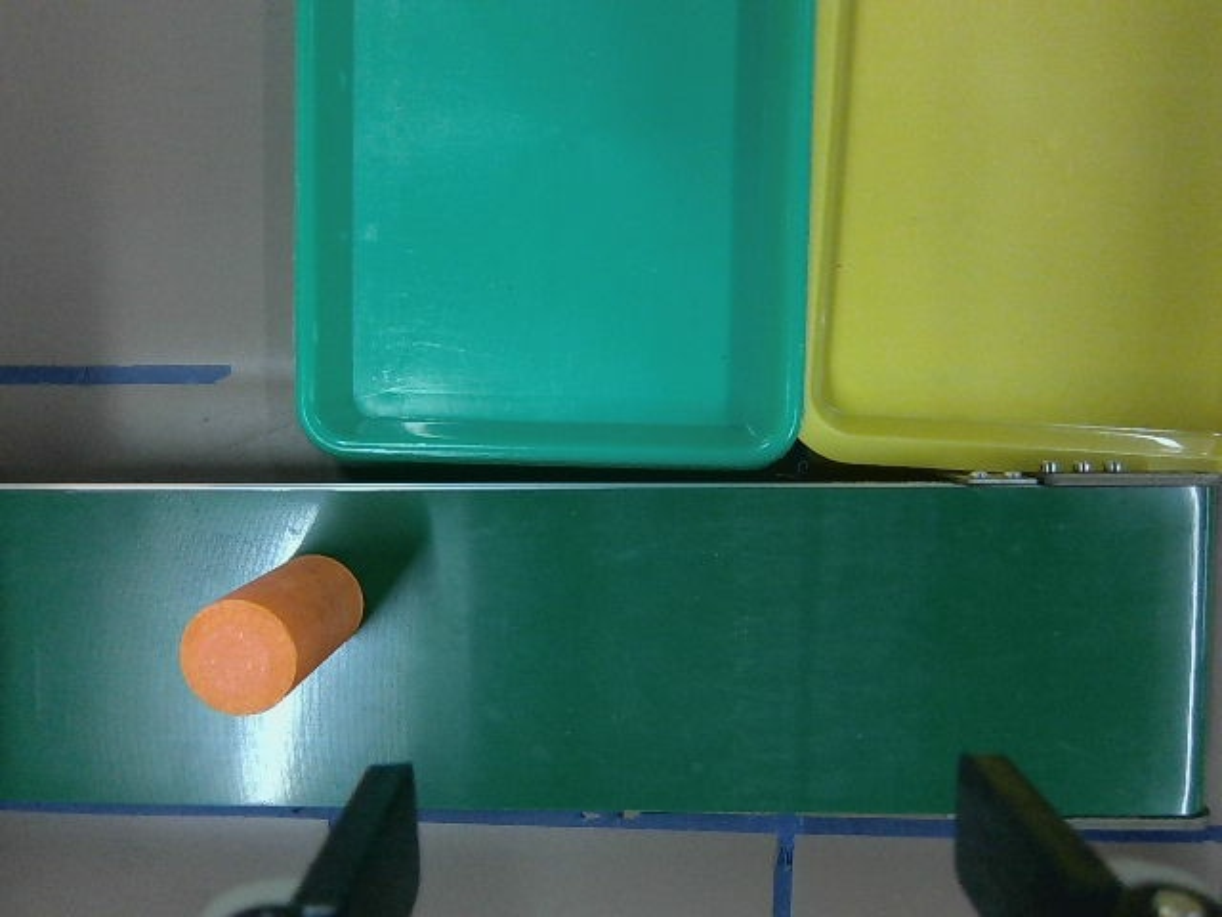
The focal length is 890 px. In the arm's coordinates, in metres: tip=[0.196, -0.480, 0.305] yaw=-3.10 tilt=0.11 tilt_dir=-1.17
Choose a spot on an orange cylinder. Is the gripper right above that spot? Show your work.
Orange cylinder: at (260, 639)
Spot straight below the gripper: (666, 584)
Error right in the image ≈ -0.150 m
Error up in the image ≈ -0.006 m
Image right, in the arm's axes = (cos(yaw), sin(yaw)) = (cos(-3.10), sin(-3.10)) = (-0.999, -0.042)
Image up, in the arm's axes = (-sin(yaw), cos(yaw)) = (0.042, -0.999)
Move = error right · image right + error up · image up = -0.150 · (-0.999, -0.042) + (-0.006) · (0.042, -0.999) = (0.150, 0.012) m
Target = tip + move = (0.196, -0.480) + (0.150, 0.012) = (0.346, -0.468) m
Distance to move = √(0.150² + 0.012²) = 0.150 m
Lined up (within 0.02 m)? 0.150 ≥ 0.02, so no
